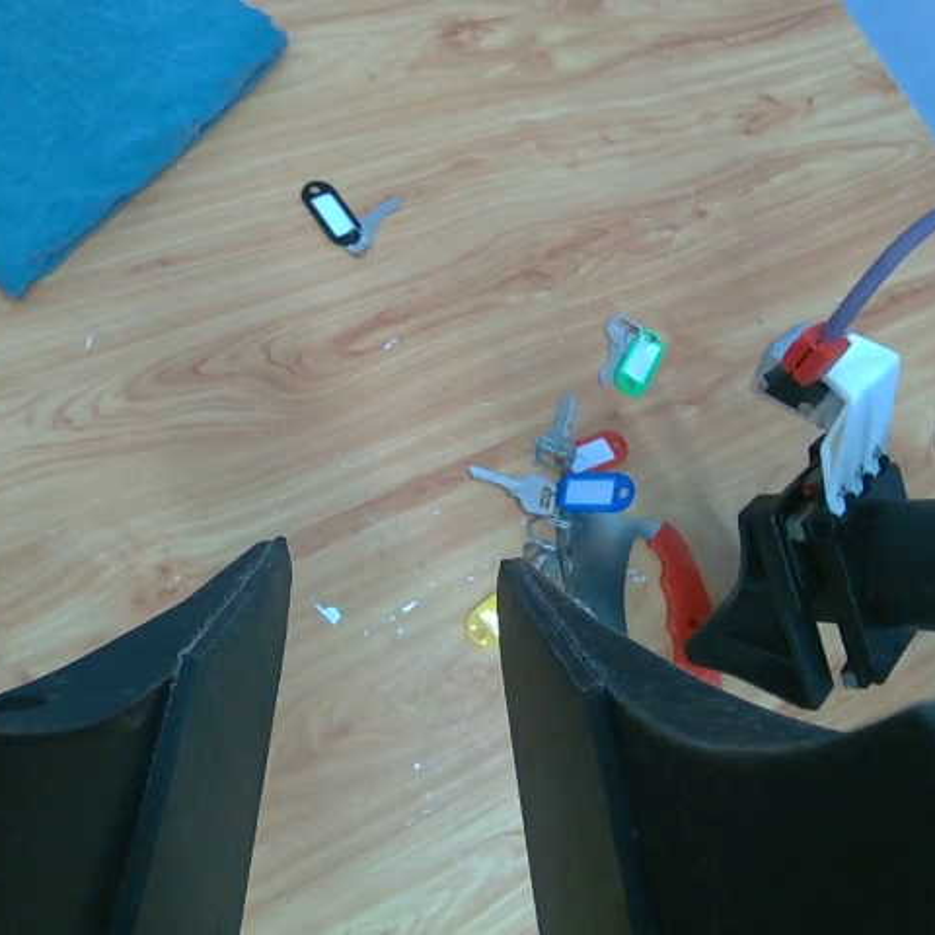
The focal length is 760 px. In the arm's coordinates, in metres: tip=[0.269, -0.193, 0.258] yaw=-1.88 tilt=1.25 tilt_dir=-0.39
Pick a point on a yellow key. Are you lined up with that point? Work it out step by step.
Yellow key: pixel (482, 622)
Spot straight below the gripper: (281, 686)
Error right in the picture ≈ 0.104 m
Error up in the picture ≈ 0.037 m
Picture right, in the arm's axes = (cos(yaw), sin(yaw)) = (cos(-1.88), sin(-1.88)) = (-0.304, -0.953)
Picture up, in the arm's axes = (-sin(yaw), cos(yaw)) = (0.953, -0.304)
Move = error right · picture right + error up · picture up = 0.104 · (-0.304, -0.953) + 0.037 · (0.953, -0.304) = (0.004, -0.110) m
Goal = tip + move = (0.269, -0.193) + (0.004, -0.110) = (0.273, -0.303) m
Distance to move = √(0.004² + (-0.110)²) = 0.110 m
Lined up (within 0.02 m)? 0.110 ≥ 0.02, so no
